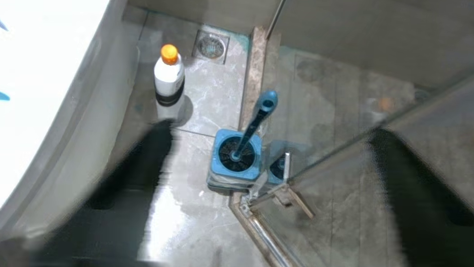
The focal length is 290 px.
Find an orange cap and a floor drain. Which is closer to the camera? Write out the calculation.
Orange cap: at (169, 53), depth ~ 52.9 cm
Floor drain: at (211, 42), depth ~ 86.5 cm
Depths: 52.9 < 86.5
Closer to the camera: orange cap
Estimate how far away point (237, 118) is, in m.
0.823
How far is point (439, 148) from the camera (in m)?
0.228
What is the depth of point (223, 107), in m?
0.820
